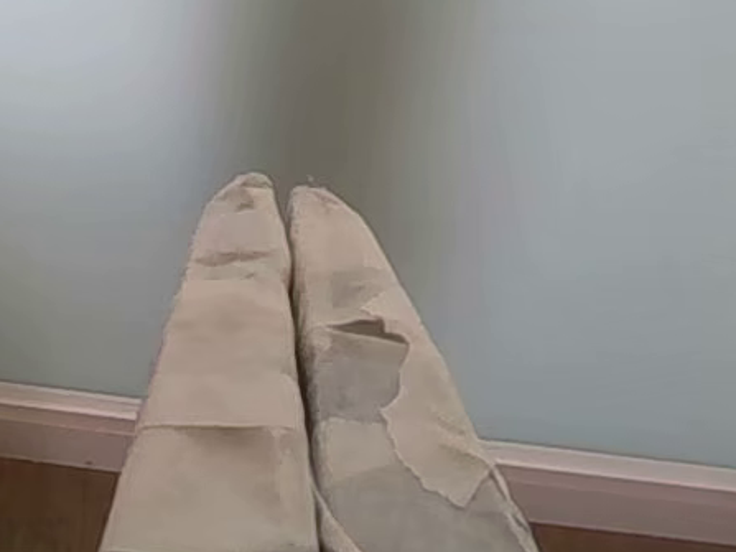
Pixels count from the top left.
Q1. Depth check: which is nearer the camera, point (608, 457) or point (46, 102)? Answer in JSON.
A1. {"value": "point (46, 102)"}

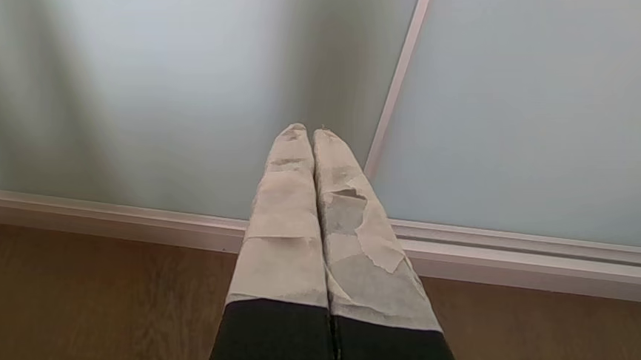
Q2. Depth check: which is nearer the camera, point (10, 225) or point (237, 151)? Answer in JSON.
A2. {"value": "point (237, 151)"}

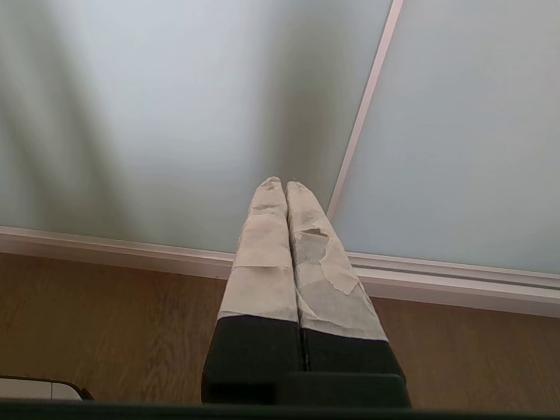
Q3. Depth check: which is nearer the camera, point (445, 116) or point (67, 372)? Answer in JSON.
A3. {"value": "point (445, 116)"}

